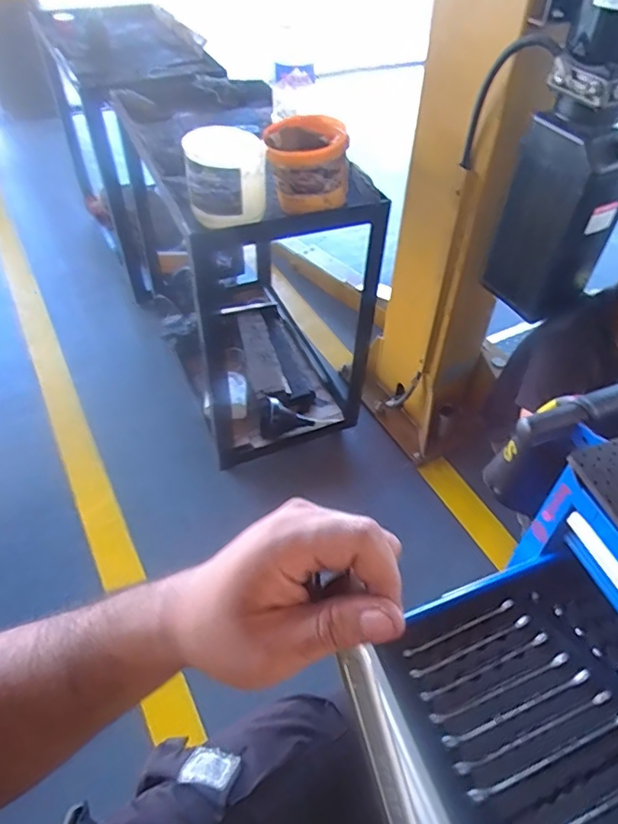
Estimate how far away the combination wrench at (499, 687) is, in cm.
59.9
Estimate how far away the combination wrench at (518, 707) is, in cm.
58.7
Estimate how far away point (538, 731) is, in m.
0.57
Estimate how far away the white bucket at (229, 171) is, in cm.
119.1
